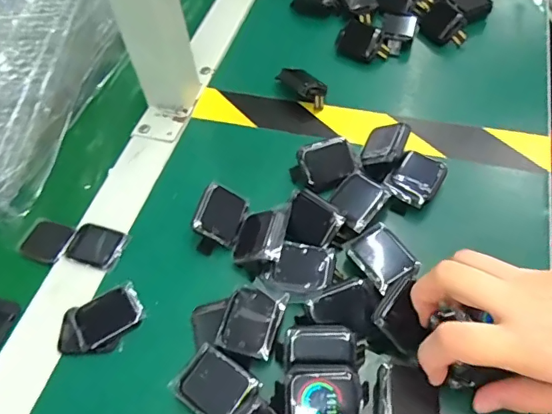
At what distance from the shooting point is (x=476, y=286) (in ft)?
0.859

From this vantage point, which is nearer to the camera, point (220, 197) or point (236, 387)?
point (236, 387)

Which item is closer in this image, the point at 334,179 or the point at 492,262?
the point at 492,262

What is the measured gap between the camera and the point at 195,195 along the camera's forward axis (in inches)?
15.34

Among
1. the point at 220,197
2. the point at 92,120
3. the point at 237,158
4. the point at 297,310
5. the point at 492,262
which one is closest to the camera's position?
the point at 492,262

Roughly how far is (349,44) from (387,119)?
91 mm

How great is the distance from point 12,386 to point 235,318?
0.147 m

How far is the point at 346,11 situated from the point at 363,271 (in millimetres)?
299

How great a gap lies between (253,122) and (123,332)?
0.207 metres

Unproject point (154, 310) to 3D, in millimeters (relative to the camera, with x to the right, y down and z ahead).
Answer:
(-83, 70, 333)

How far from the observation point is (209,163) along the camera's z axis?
404 mm

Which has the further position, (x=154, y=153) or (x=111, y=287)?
(x=154, y=153)

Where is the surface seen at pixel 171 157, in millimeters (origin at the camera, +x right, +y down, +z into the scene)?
(-88, -41, 411)

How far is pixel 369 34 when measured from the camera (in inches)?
17.88

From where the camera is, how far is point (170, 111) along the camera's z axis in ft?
1.437

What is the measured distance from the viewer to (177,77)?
407 millimetres

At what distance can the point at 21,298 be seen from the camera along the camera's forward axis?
0.458m

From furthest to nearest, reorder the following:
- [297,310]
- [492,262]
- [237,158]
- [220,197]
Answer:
[237,158], [220,197], [297,310], [492,262]

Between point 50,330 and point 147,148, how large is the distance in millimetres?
167

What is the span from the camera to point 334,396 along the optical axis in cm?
27.8

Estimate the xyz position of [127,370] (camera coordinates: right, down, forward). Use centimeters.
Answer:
(-9.5, 10.4, 31.0)

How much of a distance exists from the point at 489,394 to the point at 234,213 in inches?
7.91

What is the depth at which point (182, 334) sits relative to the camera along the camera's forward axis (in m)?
0.321
